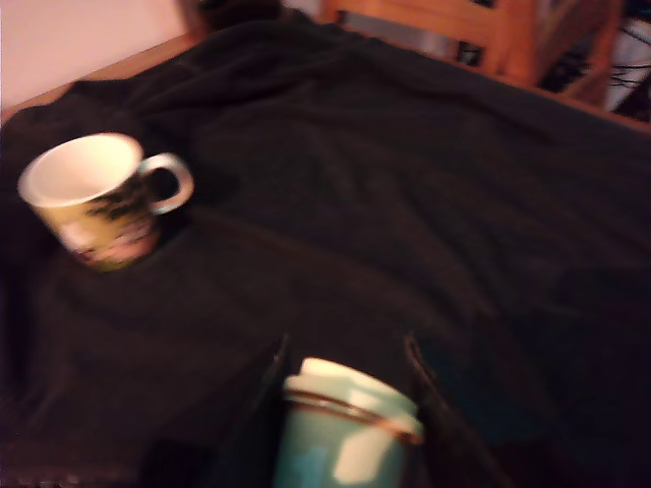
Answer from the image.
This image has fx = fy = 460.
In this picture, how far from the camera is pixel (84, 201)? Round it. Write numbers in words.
thirty-two centimetres
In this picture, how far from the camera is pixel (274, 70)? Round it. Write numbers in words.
fifty-six centimetres
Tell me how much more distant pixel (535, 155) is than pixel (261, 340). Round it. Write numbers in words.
twelve centimetres
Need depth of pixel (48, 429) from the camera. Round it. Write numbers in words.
twenty-nine centimetres
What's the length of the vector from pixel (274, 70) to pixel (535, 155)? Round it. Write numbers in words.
thirty-one centimetres
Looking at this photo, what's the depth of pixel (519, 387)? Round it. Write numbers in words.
twenty-nine centimetres
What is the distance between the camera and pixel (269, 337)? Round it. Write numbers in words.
thirty-two centimetres
